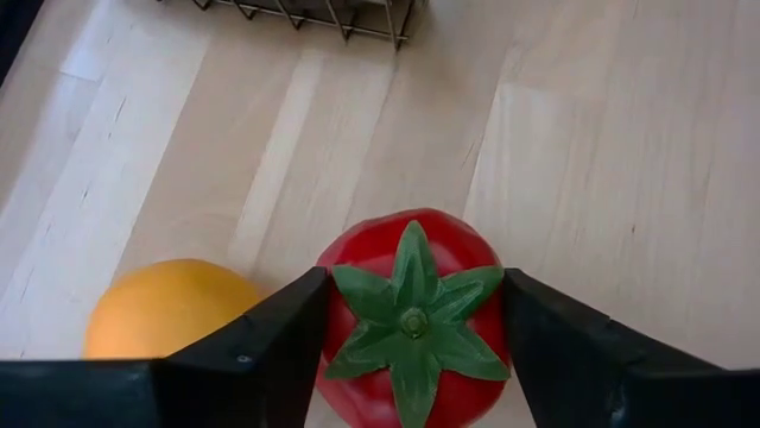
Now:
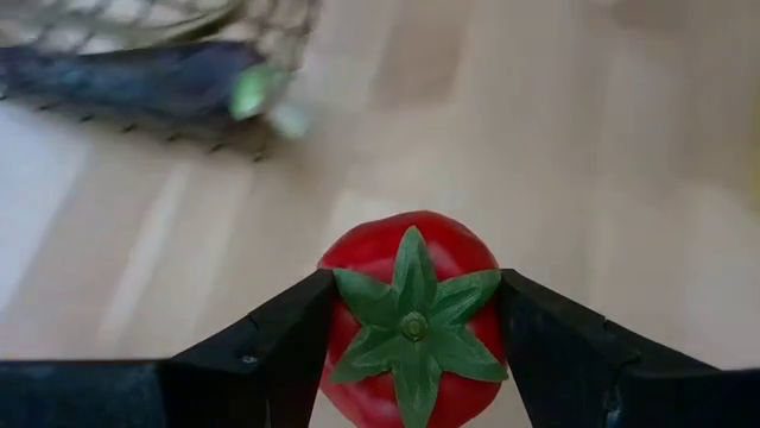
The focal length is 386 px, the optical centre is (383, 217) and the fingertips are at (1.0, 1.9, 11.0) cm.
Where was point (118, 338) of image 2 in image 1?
[253, 256]
